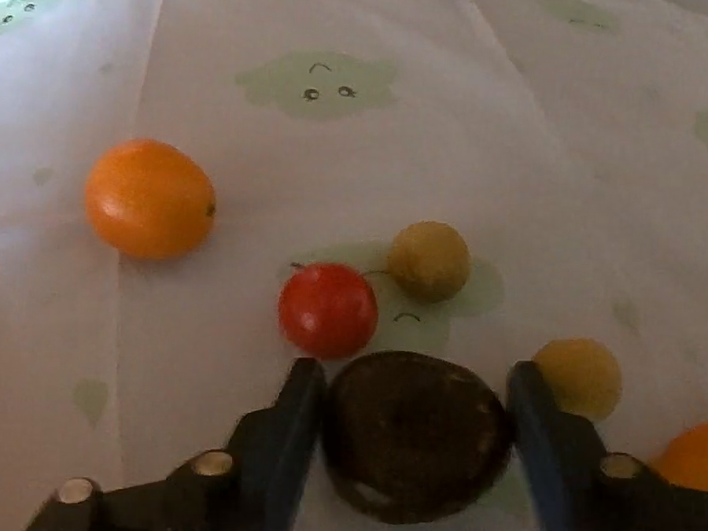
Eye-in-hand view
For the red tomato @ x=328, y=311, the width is 25 millimetres.
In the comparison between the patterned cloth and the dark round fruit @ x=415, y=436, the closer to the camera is the dark round fruit.
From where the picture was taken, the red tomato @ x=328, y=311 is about 117 millimetres away.
